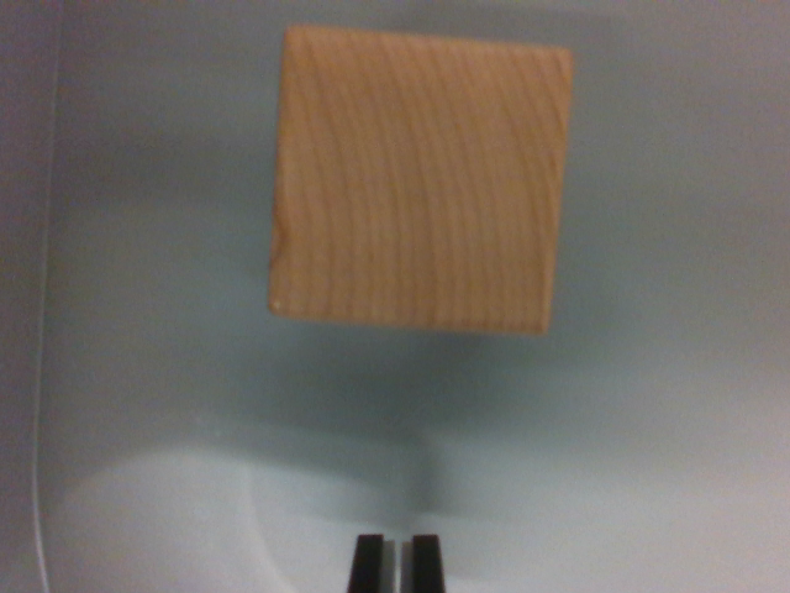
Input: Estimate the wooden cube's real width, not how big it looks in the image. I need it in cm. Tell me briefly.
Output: Around 4.3 centimetres, I'd say.
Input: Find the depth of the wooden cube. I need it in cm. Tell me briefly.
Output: It's roughly 11.4 centimetres from the lens.
